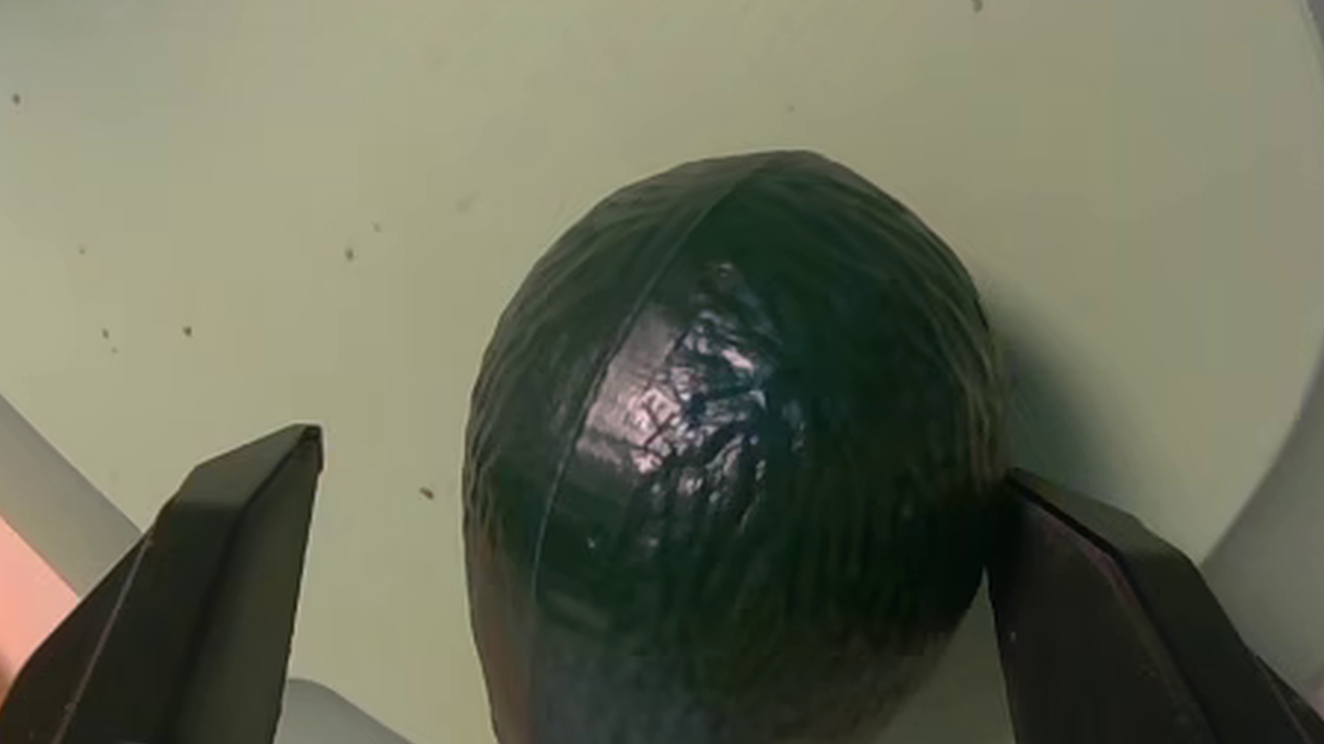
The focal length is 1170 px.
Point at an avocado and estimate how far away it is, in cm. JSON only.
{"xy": [734, 466], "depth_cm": 9.7}
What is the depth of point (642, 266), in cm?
10.4
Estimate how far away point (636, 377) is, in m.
0.100
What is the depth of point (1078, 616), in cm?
10.1
